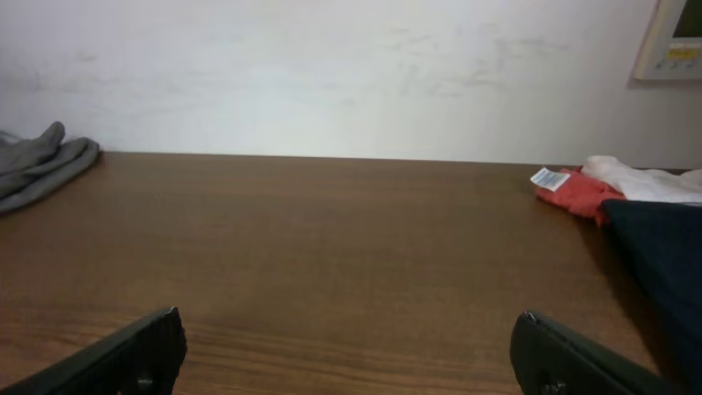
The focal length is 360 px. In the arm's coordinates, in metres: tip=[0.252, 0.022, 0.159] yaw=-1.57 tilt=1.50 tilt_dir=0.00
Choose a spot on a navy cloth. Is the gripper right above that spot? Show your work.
Navy cloth: pixel (656, 228)
Where the gripper would land: below the image
Error right in the image: about 0.311 m
Error up in the image: about 0.236 m
Image right, in the arm's axes = (cos(yaw), sin(yaw)) = (cos(-1.57), sin(-1.57)) = (0.001, -1.000)
Image up, in the arm's axes = (-sin(yaw), cos(yaw)) = (1.000, 0.001)
Move = error right * image right + error up * image up = 0.311 * (0.001, -1.000) + 0.236 * (1.000, 0.001) = (0.236, -0.311) m
Goal = tip + move = (0.252, 0.022) + (0.236, -0.311) = (0.488, -0.289) m
Distance to move = sqrt(0.236^2 + (-0.311)^2) = 0.390 m
Lined up (within 0.02 m)? 0.390 >= 0.02, so no
